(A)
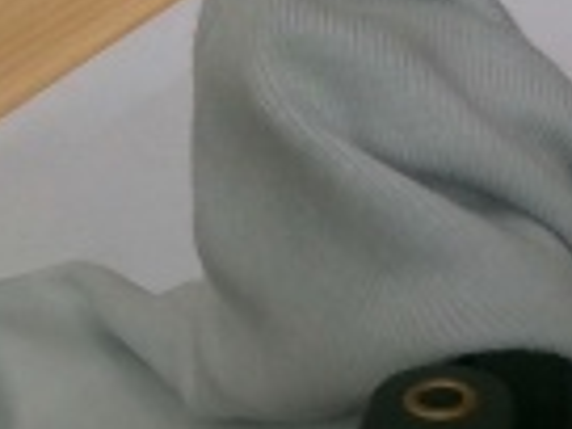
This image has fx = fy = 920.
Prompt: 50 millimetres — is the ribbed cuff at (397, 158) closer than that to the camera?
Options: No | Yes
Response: No

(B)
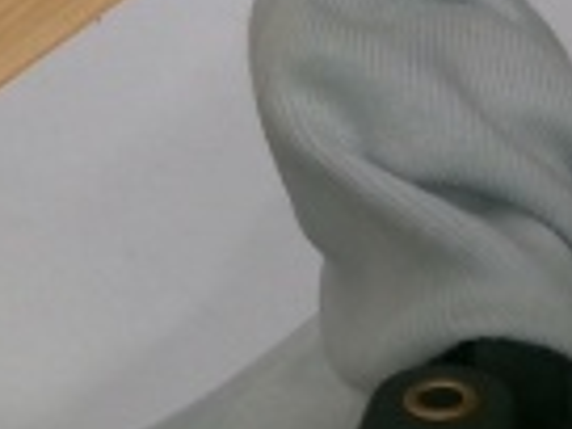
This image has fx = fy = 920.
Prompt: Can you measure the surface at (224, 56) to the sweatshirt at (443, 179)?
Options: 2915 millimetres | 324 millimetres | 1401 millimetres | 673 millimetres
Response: 324 millimetres

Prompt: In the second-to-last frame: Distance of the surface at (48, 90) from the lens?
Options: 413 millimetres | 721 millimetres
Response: 413 millimetres

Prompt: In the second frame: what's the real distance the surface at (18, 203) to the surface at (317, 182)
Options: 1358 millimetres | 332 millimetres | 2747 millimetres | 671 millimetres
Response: 332 millimetres

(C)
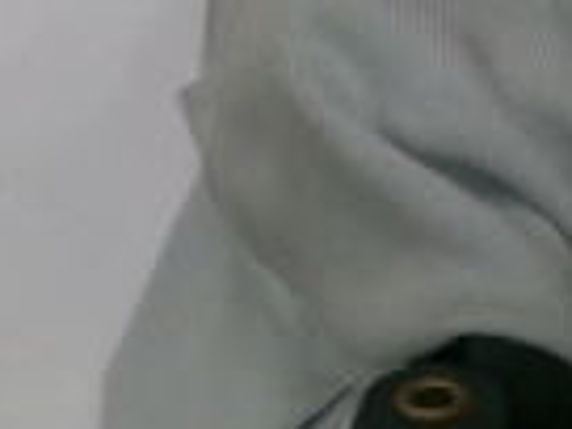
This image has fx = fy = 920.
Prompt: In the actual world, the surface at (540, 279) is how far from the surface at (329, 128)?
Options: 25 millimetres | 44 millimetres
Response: 25 millimetres

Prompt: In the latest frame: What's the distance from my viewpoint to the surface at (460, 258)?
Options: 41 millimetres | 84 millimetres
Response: 84 millimetres

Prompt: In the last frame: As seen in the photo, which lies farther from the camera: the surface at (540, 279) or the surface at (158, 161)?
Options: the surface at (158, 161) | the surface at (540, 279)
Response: the surface at (158, 161)

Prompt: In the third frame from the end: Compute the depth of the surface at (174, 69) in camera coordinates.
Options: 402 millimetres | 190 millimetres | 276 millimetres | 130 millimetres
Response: 402 millimetres

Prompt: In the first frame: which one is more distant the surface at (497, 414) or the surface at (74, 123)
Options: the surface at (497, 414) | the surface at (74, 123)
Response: the surface at (74, 123)

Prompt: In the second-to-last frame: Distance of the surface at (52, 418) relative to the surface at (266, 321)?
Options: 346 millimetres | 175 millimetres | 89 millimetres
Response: 89 millimetres

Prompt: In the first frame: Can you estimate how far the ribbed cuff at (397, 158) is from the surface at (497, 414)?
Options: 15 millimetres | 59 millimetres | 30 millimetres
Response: 30 millimetres

